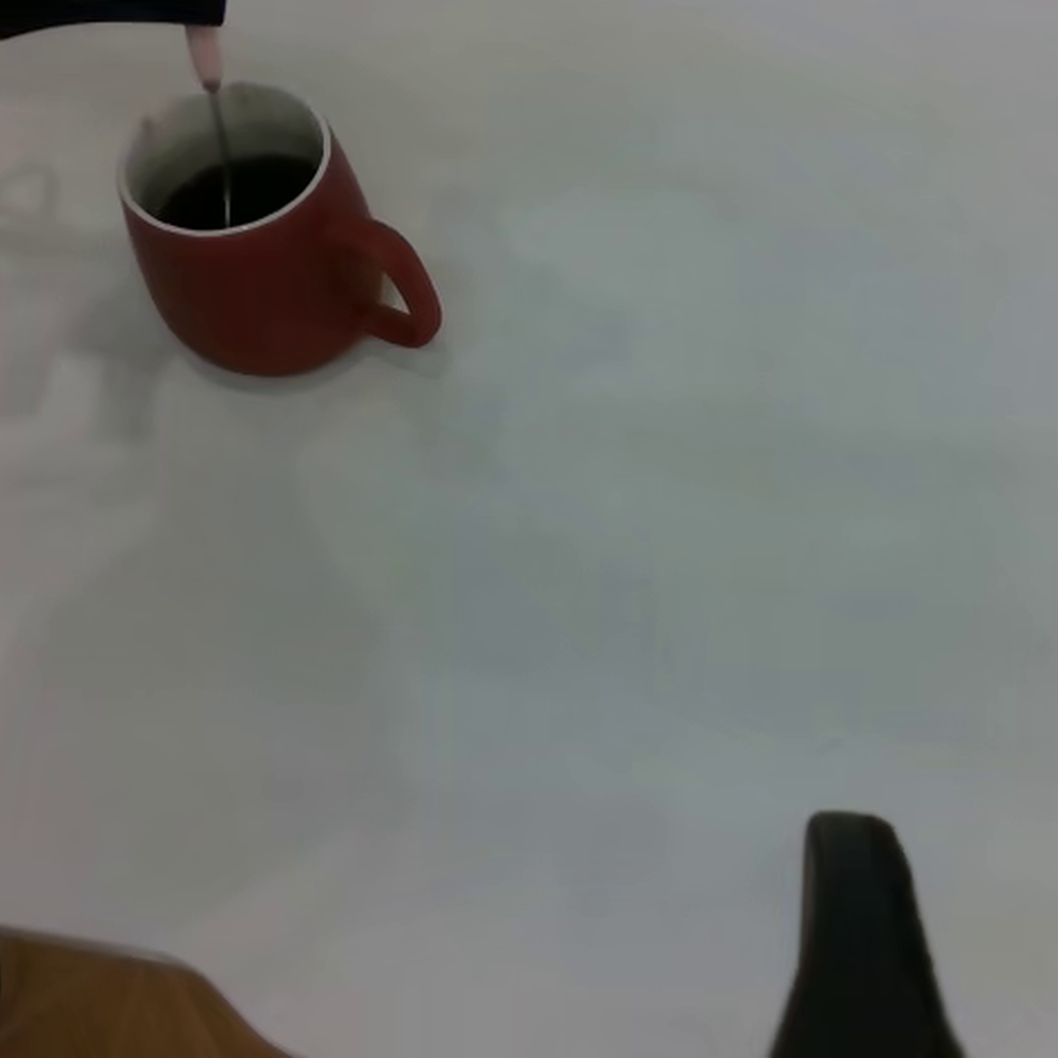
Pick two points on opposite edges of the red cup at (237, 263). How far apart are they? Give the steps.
Physical size: about 9.7 cm
Edge pixels: (160, 315), (357, 184)
Apparent size = sqrt((357 - 160)^2 + (315 - 184)^2) = 237 px
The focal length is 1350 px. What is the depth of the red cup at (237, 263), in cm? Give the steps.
Depth = focal length * physical size / apparent size = 1350 * 9.7 / 237 = 55.3 cm
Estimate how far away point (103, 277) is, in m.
0.60
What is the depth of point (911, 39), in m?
0.68
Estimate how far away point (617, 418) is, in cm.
56.8
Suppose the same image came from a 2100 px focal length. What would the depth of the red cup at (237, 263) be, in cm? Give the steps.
Depth = focal length * physical size / apparent size = 2100 * 9.7 / 237 = 85.9 cm
